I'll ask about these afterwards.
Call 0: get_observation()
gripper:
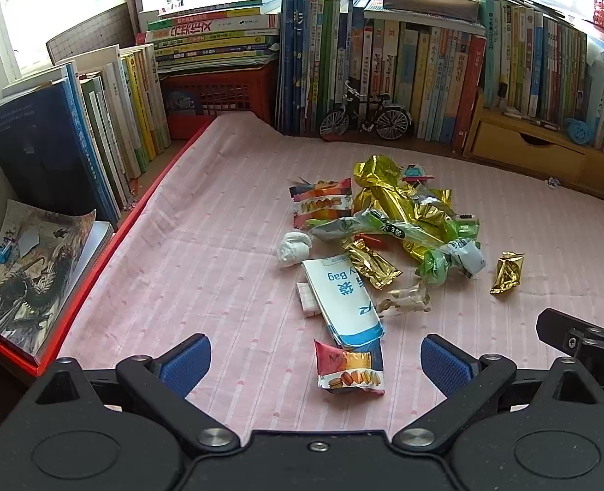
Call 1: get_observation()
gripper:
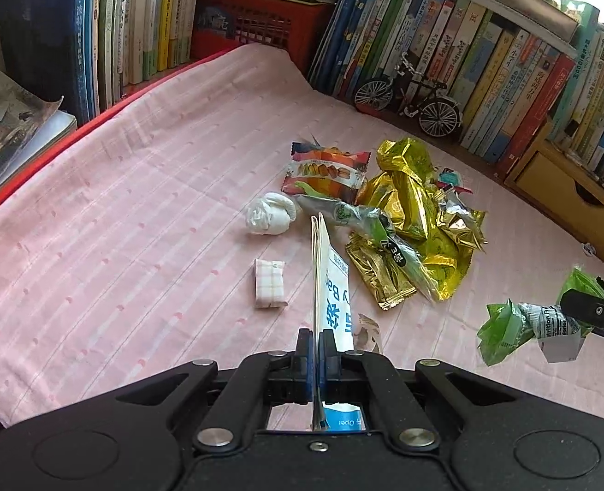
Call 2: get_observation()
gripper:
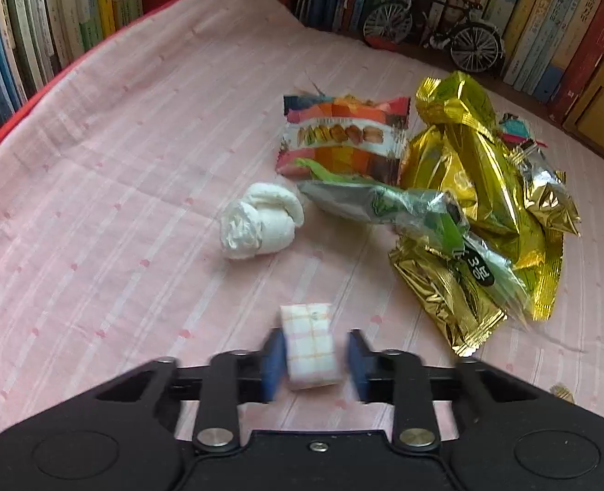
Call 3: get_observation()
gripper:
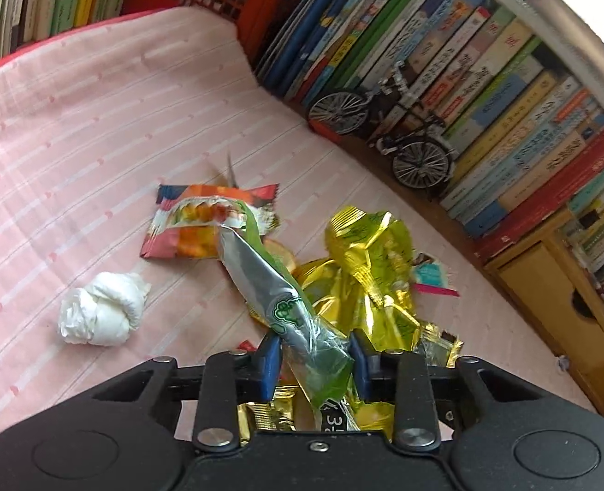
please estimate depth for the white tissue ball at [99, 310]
Maybe 14.8 cm.

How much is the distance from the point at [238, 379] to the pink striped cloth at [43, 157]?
Straight line: 22.5 cm.

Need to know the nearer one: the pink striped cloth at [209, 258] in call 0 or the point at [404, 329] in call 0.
The point at [404, 329] in call 0, it seems.

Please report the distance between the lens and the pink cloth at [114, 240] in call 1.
That's 28.1 cm.

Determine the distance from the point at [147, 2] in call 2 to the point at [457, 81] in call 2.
roughly 41.2 cm

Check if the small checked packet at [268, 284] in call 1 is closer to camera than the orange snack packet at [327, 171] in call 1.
Yes

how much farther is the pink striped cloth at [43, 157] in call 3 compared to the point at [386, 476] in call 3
The pink striped cloth at [43, 157] in call 3 is 14.6 cm farther back.

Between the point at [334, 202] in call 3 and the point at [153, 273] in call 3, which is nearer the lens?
It's the point at [153, 273] in call 3.

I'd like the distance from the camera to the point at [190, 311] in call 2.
That's 17.4 cm.

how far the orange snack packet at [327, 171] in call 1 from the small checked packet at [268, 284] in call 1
It comes to 12.5 cm.

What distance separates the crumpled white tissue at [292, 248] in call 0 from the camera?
40.1 cm from the camera.

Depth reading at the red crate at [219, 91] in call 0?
Roughly 57.4 cm from the viewpoint.

